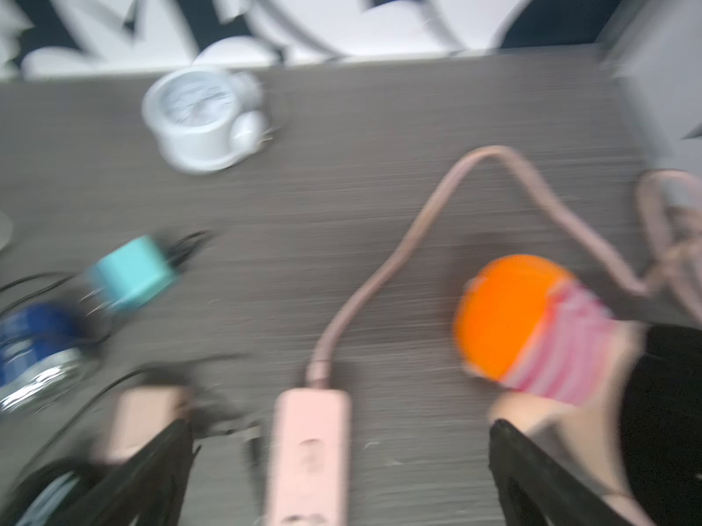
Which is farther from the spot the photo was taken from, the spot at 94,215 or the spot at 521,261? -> the spot at 94,215
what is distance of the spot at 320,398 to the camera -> 19.8 cm
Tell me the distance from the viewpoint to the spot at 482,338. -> 18.3 cm
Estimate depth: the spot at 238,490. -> 20.3 cm
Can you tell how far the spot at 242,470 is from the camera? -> 20.7 cm
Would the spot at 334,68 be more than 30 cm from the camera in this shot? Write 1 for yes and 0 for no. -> 1
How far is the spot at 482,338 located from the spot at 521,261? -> 5.6 cm
